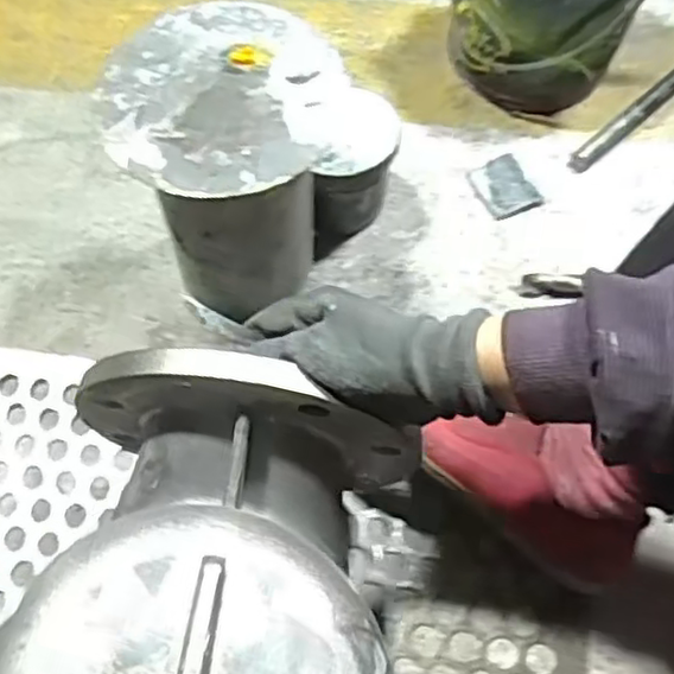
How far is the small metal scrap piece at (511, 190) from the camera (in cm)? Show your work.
Edges: (488, 161), (525, 211)
Real span ≈ 5.7 cm
Apparent span = √((525 - 488)² + (211 - 161)²) = 62 px
Focal length ≈ 790 px
Distance = focal length · real span / apparent span = 790 · 5.7 / 62 = 72.6 cm
